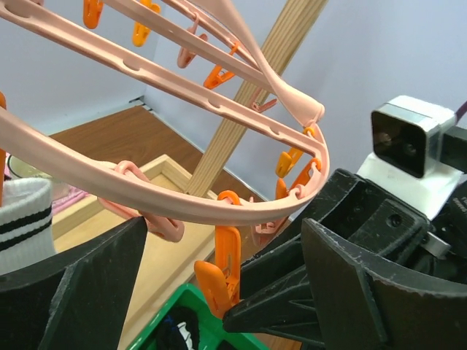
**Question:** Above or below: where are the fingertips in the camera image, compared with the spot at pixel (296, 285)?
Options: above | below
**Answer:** above

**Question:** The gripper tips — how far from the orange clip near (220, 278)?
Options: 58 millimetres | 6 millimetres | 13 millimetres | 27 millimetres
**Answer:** 27 millimetres

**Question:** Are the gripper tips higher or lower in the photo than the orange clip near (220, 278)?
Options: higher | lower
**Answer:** higher

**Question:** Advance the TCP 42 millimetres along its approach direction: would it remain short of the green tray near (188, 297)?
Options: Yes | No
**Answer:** Yes

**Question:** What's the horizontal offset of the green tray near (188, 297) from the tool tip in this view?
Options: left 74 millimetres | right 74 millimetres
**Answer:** left 74 millimetres

